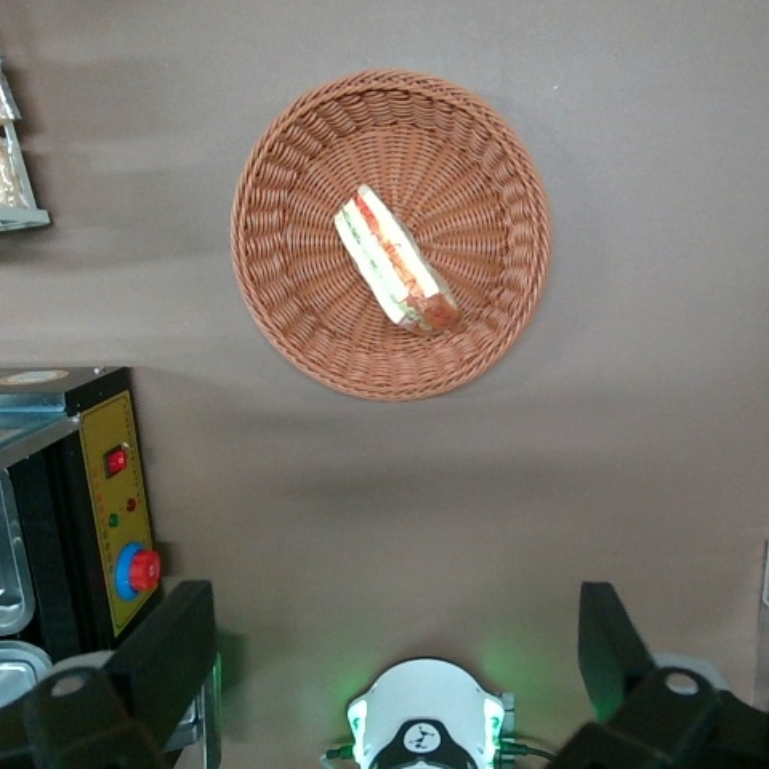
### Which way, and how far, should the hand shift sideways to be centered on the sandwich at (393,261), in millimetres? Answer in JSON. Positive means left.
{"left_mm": 32}

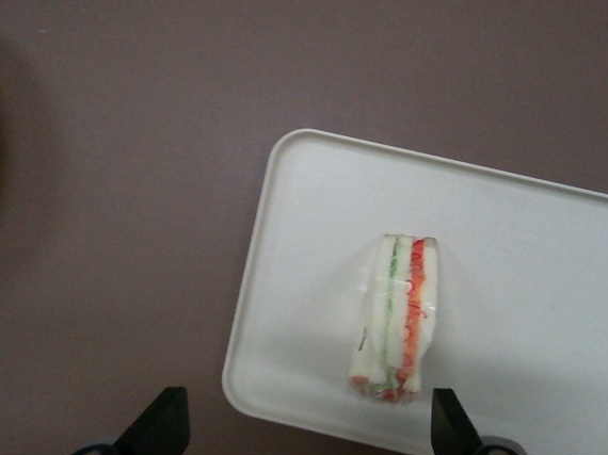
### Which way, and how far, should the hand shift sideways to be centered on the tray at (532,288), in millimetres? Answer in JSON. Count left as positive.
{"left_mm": -183}

